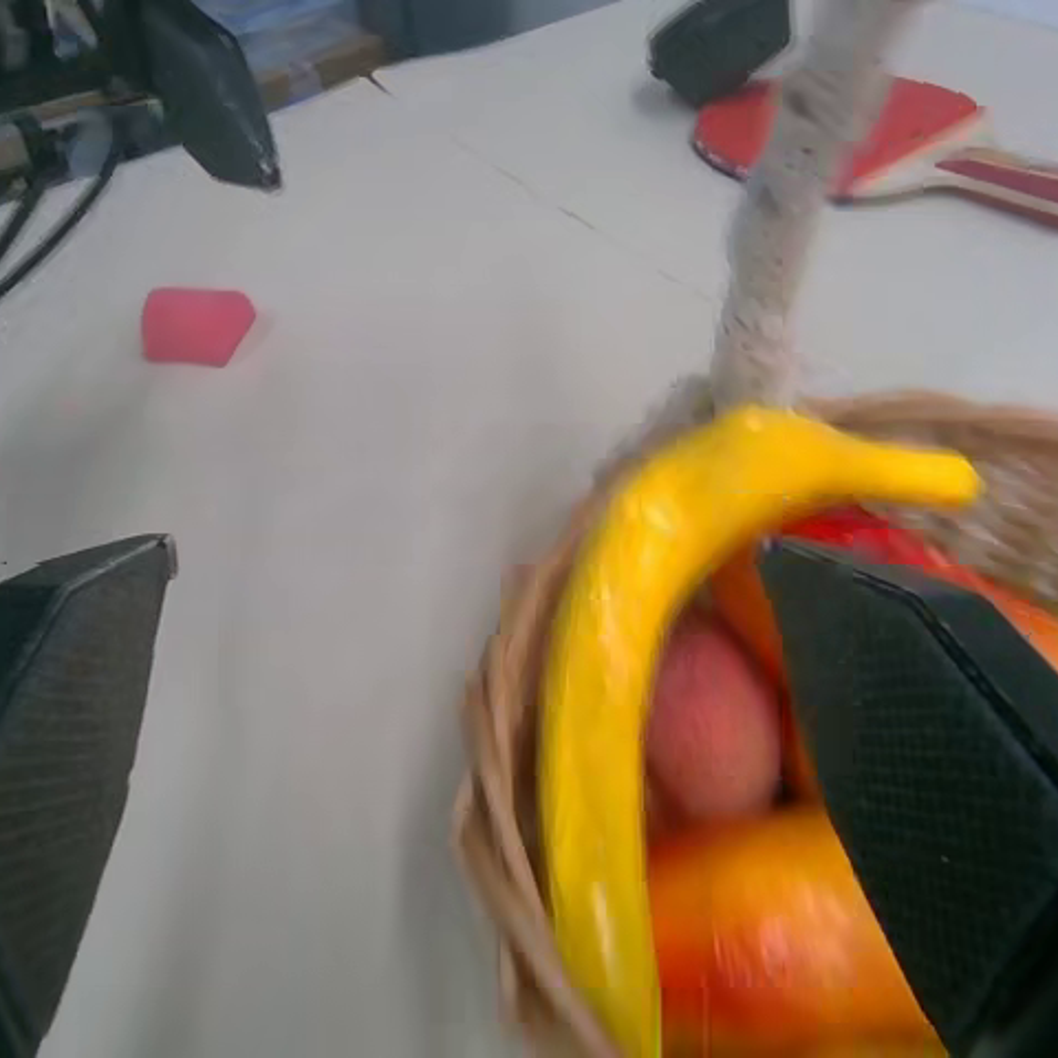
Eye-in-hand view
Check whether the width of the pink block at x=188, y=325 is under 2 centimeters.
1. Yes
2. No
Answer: 2
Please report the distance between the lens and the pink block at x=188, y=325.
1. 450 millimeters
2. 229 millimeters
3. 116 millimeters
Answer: 1
